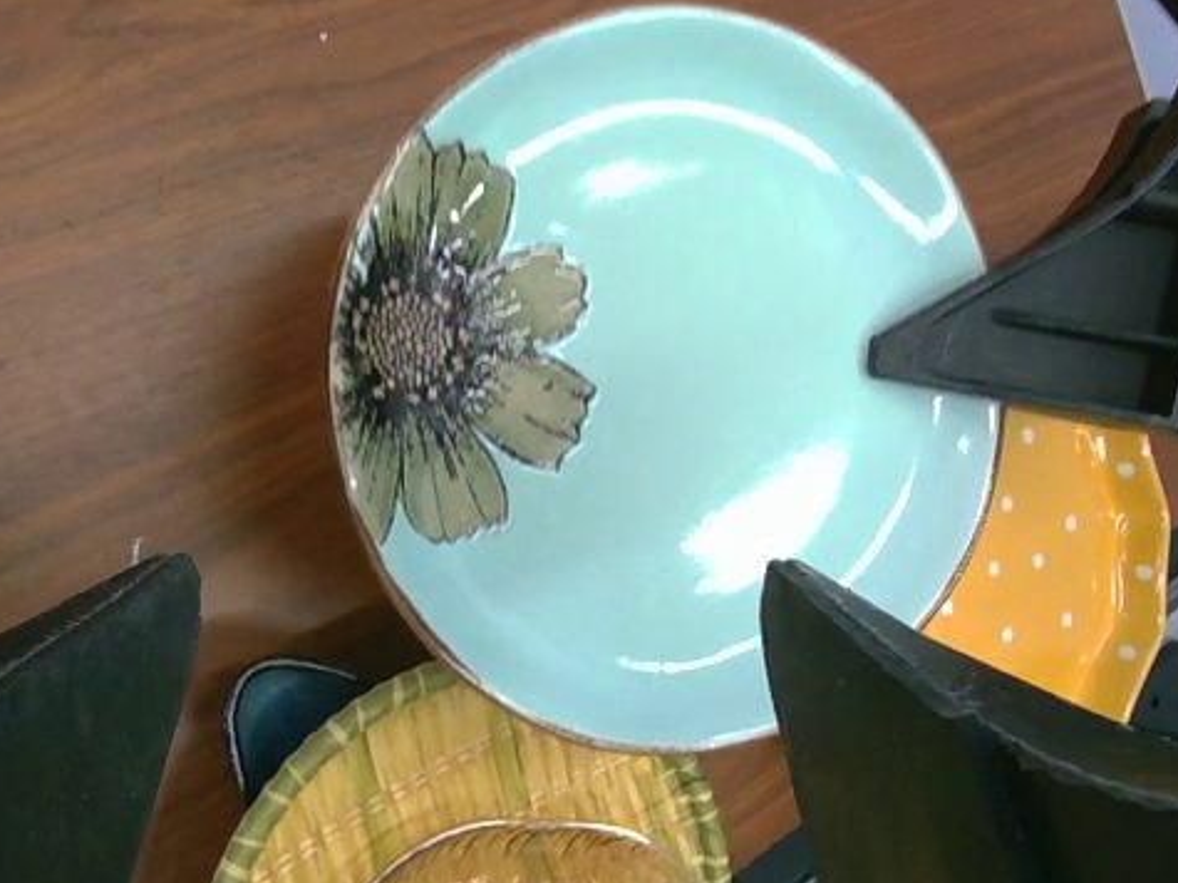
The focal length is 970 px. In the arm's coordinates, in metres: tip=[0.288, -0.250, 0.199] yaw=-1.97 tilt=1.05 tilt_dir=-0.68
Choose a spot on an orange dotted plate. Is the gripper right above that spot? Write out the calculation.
Orange dotted plate: at (1075, 551)
Where the gripper would land: (251, 571)
Gap right in the picture ~ 0.338 m
Gap up in the picture ~ 0.006 m
Picture right, in the arm's axes = (cos(yaw), sin(yaw)) = (cos(-1.97), sin(-1.97)) = (-0.389, -0.921)
Picture up, in the arm's axes = (-sin(yaw), cos(yaw)) = (0.921, -0.389)
Move = gap right * picture right + gap up * picture up = 0.338 * (-0.389, -0.921) + 0.006 * (0.921, -0.389) = (-0.126, -0.314) m
Goal = tip + move = (0.288, -0.250) + (-0.126, -0.314) = (0.162, -0.564) m
Distance to move = sqrt((-0.126)**2 + (-0.314)**2) = 0.338 m
Lined up (within 0.02 m)? 0.338 >= 0.02, so no
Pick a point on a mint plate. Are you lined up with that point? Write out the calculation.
Mint plate: at (715, 313)
Where the gripper would land: (251, 571)
Gap right in the picture ~ 0.105 m
Gap up in the picture ~ 0.072 m
Picture right, in the arm's axes = (cos(yaw), sin(yaw)) = (cos(-1.97), sin(-1.97)) = (-0.389, -0.921)
Picture up, in the arm's axes = (-sin(yaw), cos(yaw)) = (0.921, -0.389)
Move = gap right * picture right + gap up * picture up = 0.105 * (-0.389, -0.921) + 0.072 * (0.921, -0.389) = (0.025, -0.125) m
Goal = tip + move = (0.288, -0.250) + (0.025, -0.125) = (0.313, -0.375) m
Distance to move = sqrt(0.025**2 + (-0.125)**2) = 0.127 m
Lined up (within 0.02 m)? 0.127 >= 0.02, so no
